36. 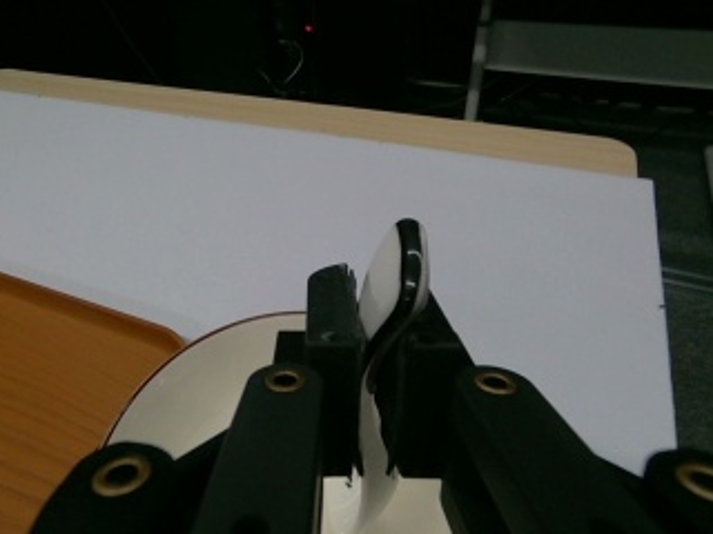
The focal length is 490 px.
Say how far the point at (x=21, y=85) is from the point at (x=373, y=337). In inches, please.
The distance separating the point at (x=21, y=85) and the point at (x=373, y=337) is roughly 27.1 in.
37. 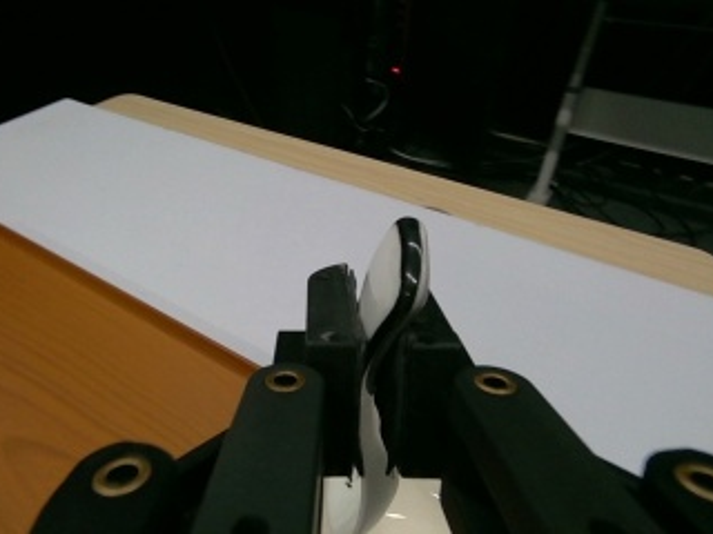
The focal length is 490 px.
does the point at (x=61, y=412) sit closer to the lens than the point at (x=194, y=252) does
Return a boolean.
True
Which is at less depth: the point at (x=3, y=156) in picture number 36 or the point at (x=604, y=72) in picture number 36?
The nearer to the camera, of the point at (x=3, y=156) in picture number 36 and the point at (x=604, y=72) in picture number 36, is the point at (x=3, y=156) in picture number 36.
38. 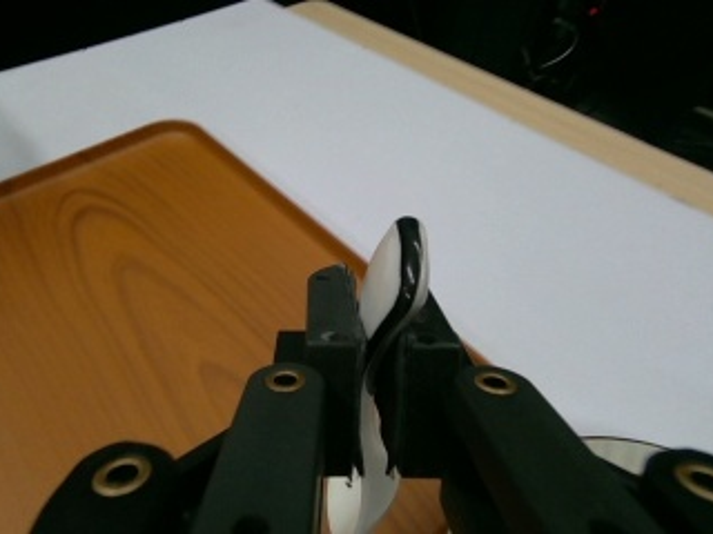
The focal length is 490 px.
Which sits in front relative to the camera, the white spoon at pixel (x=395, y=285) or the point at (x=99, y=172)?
Depth-wise, of the white spoon at pixel (x=395, y=285) and the point at (x=99, y=172), the nearer is the white spoon at pixel (x=395, y=285).
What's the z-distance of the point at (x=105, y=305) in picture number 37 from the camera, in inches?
The estimated depth of the point at (x=105, y=305) in picture number 37 from the camera is 13.7 in.
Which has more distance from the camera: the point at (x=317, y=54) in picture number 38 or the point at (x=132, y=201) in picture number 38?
Between the point at (x=317, y=54) in picture number 38 and the point at (x=132, y=201) in picture number 38, the one that lies farther from the camera is the point at (x=317, y=54) in picture number 38.
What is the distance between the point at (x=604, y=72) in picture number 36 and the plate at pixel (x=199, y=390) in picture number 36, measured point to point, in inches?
The real-world distance between the point at (x=604, y=72) in picture number 36 and the plate at pixel (x=199, y=390) in picture number 36 is approximately 68.0 in.
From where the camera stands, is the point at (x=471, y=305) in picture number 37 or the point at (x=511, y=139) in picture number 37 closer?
For the point at (x=471, y=305) in picture number 37 versus the point at (x=511, y=139) in picture number 37, closer to the camera is the point at (x=471, y=305) in picture number 37.
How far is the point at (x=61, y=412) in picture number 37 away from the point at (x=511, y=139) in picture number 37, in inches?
The direct distance between the point at (x=61, y=412) in picture number 37 and the point at (x=511, y=139) in picture number 37 works out to 82.8 in.
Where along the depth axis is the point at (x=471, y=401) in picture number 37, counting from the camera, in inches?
The z-distance from the camera to the point at (x=471, y=401) in picture number 37 is 2.6 in.
